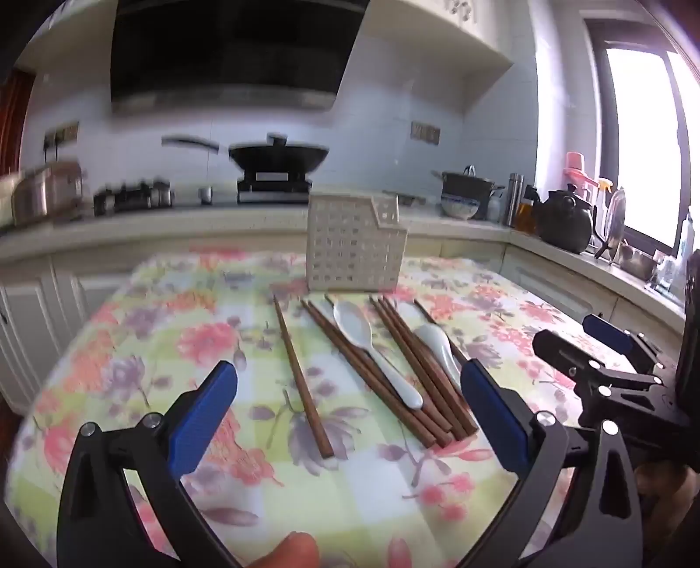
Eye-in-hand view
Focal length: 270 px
Planning a pinch grasp on the basket: how wide is it?
A: 11.6 in
B: 2.8 in
C: 1.3 in
D: 5.7 in
D: 5.7 in
which is deeper the brown chopstick at [458, 354] or the basket
A: the basket
B: the brown chopstick
A: the basket
Estimate depth: the large white spoon at [351, 320].
A: 5.2 in
B: 3.5 in
C: 7.8 in
D: 11.8 in
D: 11.8 in
